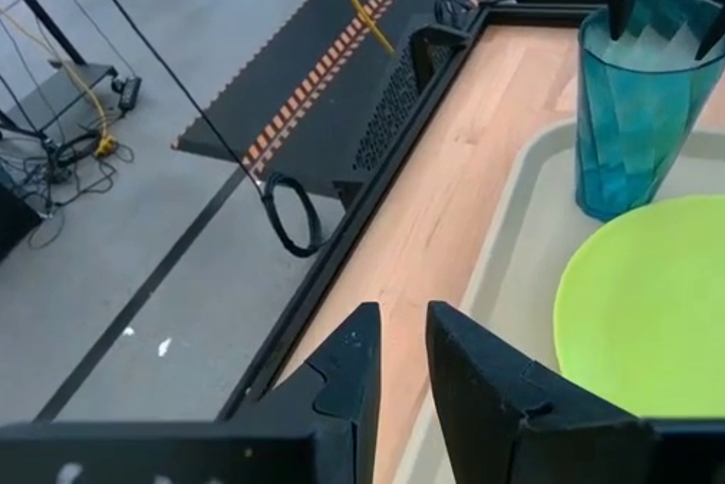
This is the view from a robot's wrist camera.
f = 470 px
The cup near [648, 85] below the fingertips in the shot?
No.
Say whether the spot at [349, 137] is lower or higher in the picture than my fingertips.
In the picture, the spot at [349, 137] appears higher than the fingertips.
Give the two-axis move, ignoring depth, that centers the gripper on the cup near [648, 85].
The offset is 162 millimeters right and 50 millimeters up.
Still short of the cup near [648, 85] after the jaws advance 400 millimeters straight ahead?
no
